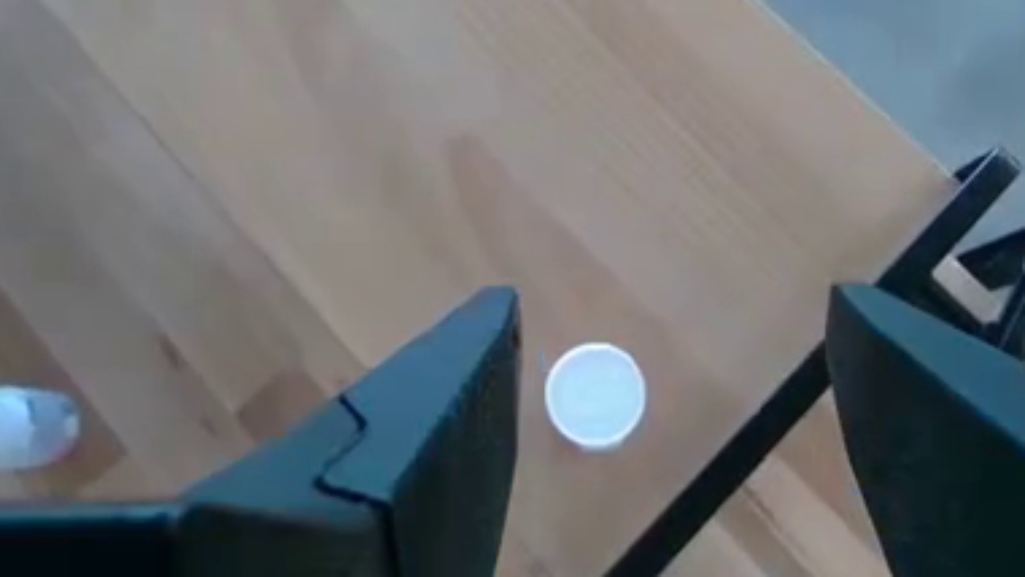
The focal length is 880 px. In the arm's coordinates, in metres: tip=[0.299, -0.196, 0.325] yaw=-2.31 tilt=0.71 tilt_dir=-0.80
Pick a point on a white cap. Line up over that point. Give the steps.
White cap: at (597, 392)
Spot straight below the gripper: (621, 400)
Error right in the picture ≈ -0.006 m
Error up in the picture ≈ 0.002 m
Picture right, in the arm's axes = (cos(yaw), sin(yaw)) = (cos(-2.31), sin(-2.31)) = (-0.674, -0.739)
Picture up, in the arm's axes = (-sin(yaw), cos(yaw)) = (0.739, -0.674)
Move = error right × picture right + error up × picture up = -0.006 × (-0.674, -0.739) + 0.002 × (0.739, -0.674) = (0.006, 0.003) m
Target = tip + move = (0.299, -0.196) + (0.006, 0.003) = (0.305, -0.193) m
Distance to move = √(0.006² + 0.003²) = 0.007 m
Lined up before the move (within 0.02 m)? 0.007 < 0.02, so yes
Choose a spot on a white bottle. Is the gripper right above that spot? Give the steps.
White bottle: at (4, 427)
Spot straight below the gripper: (621, 400)
Error right in the picture ≈ -0.243 m
Error up in the picture ≈ -0.001 m
Picture right, in the arm's axes = (cos(yaw), sin(yaw)) = (cos(-2.31), sin(-2.31)) = (-0.674, -0.739)
Picture up, in the arm's axes = (-sin(yaw), cos(yaw)) = (0.739, -0.674)
Move = error right × picture right + error up × picture up = -0.243 × (-0.674, -0.739) + (-0.001) × (0.739, -0.674) = (0.163, 0.180) m
Target = tip + move = (0.299, -0.196) + (0.163, 0.180) = (0.462, -0.016) m
Distance to move = √(0.163² + 0.180²) = 0.243 m
Lined up (within 0.02 m)? 0.243 ≥ 0.02, so no
